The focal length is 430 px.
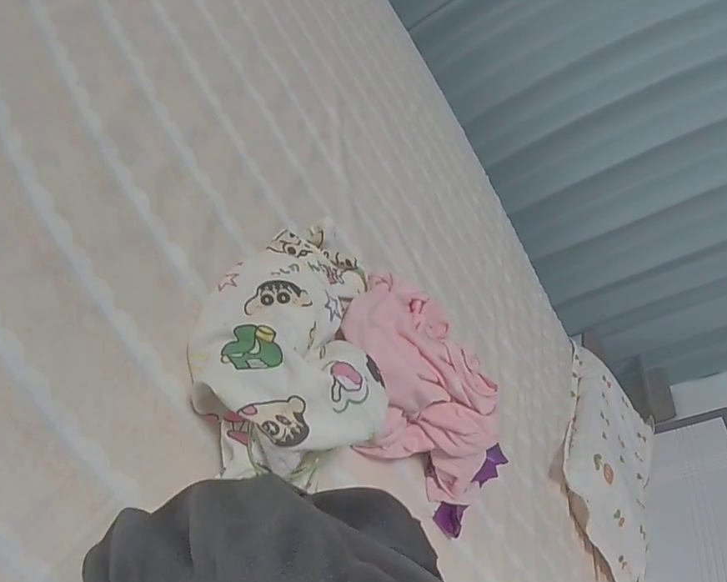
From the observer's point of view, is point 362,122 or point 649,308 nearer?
point 362,122

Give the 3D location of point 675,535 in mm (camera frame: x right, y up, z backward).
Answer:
(799, -596, -796)

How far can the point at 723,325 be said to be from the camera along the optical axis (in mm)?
1319

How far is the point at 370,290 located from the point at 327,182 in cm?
18.9

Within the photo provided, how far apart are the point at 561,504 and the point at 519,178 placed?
1.18 m

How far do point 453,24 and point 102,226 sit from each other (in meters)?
1.54

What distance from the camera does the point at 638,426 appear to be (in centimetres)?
114.2

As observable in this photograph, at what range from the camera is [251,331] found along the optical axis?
1.022 feet

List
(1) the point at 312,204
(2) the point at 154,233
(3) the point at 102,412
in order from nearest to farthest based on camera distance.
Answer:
(3) the point at 102,412, (2) the point at 154,233, (1) the point at 312,204

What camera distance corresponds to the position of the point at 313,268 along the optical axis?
16.52 inches

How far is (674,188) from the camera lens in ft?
4.21

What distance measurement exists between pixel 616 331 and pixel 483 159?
850 mm

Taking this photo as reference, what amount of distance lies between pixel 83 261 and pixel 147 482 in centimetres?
16.4

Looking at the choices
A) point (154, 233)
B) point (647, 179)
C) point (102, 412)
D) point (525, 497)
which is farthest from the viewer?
point (647, 179)

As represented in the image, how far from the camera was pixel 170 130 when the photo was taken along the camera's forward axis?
1.385ft

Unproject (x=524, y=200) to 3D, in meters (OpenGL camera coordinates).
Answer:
(0.577, 0.354, -1.560)

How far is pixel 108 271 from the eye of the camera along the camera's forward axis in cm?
31.8

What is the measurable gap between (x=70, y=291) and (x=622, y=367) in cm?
183.8

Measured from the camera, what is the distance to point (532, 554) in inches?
22.61

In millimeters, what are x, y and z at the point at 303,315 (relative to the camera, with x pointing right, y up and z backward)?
(-47, -18, -347)

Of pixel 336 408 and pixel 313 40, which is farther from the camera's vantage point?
pixel 313 40

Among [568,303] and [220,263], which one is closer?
[220,263]

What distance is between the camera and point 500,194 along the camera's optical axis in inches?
62.74
